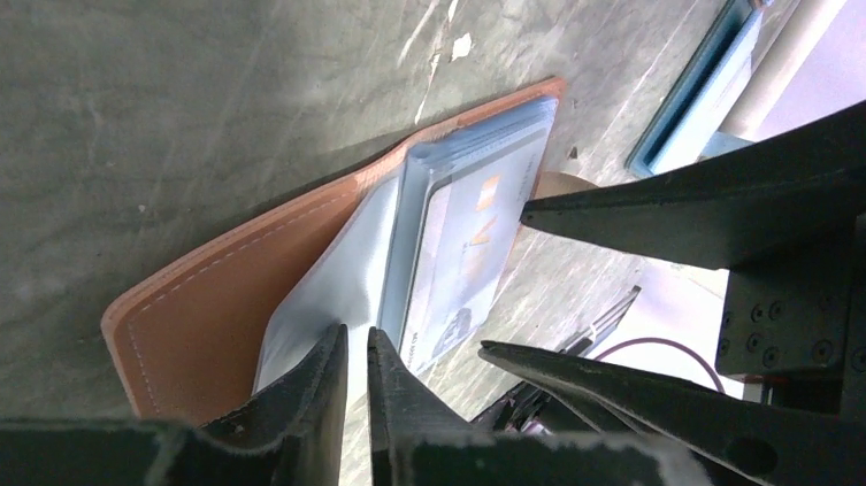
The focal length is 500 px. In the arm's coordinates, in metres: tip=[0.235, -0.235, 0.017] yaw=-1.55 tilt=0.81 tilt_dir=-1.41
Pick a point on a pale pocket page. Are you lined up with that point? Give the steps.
Pale pocket page: pixel (328, 282)
Going straight down, the gripper lands at: (336, 320)
Error right in the image: about -0.006 m
Error up in the image: about 0.026 m
Image right, in the arm's axes = (cos(yaw), sin(yaw)) = (cos(-1.55), sin(-1.55)) = (0.021, -1.000)
Image up, in the arm's axes = (-sin(yaw), cos(yaw)) = (1.000, 0.021)
Move = error right * image right + error up * image up = -0.006 * (0.021, -1.000) + 0.026 * (1.000, 0.021) = (0.026, 0.007) m
New position = tip + move = (0.235, -0.235) + (0.026, 0.007) = (0.261, -0.228) m
Length of the move = sqrt(0.026^2 + 0.007^2) = 0.027 m
Lined up (within 0.02 m)? 0.027 >= 0.02, so no
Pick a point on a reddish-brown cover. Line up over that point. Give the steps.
Reddish-brown cover: pixel (190, 333)
Going straight down, the gripper lands at: (336, 320)
Error right in the image: about -0.043 m
Error up in the image: about 0.036 m (as if seen from straight overhead; perspective puts the point's pixel below the landing spot)
Image right, in the arm's axes = (cos(yaw), sin(yaw)) = (cos(-1.55), sin(-1.55)) = (0.021, -1.000)
Image up, in the arm's axes = (-sin(yaw), cos(yaw)) = (1.000, 0.021)
Move = error right * image right + error up * image up = -0.043 * (0.021, -1.000) + 0.036 * (1.000, 0.021) = (0.035, 0.044) m
New position = tip + move = (0.235, -0.235) + (0.035, 0.044) = (0.270, -0.191) m
Length of the move = sqrt(0.035^2 + 0.044^2) = 0.056 m
Already lined up (within 0.02 m)? 0.056 >= 0.02, so no
